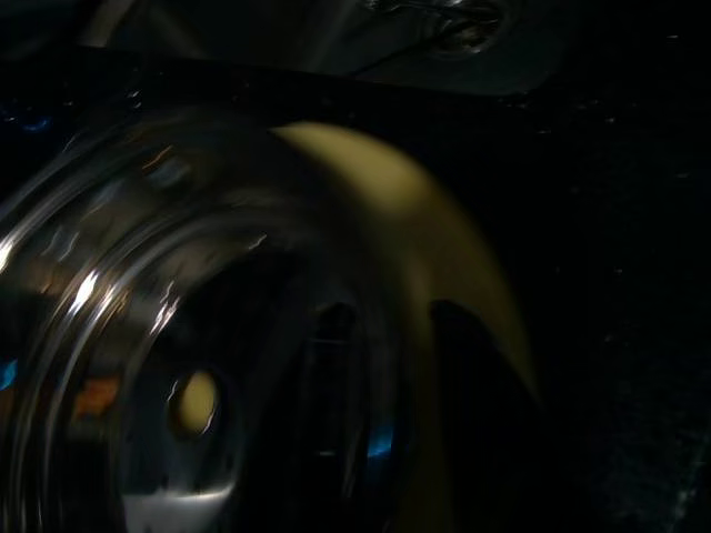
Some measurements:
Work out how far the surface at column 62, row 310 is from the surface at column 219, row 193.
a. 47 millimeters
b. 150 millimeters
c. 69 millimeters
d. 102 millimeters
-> c
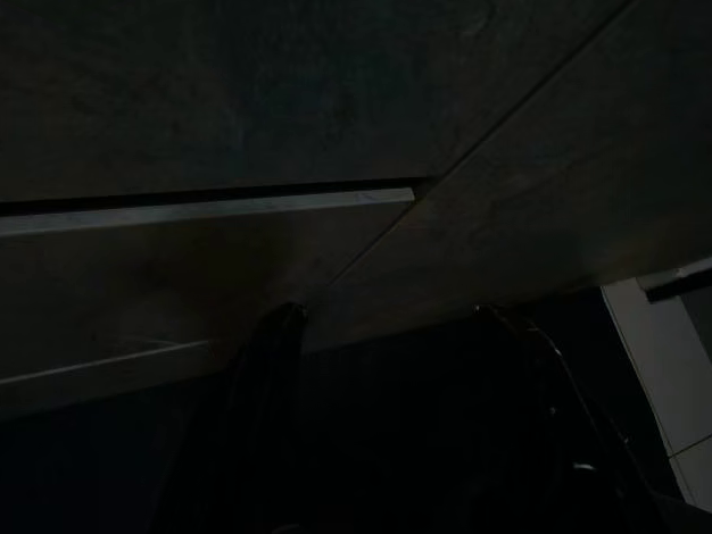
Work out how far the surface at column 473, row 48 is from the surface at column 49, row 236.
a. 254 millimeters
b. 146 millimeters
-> b
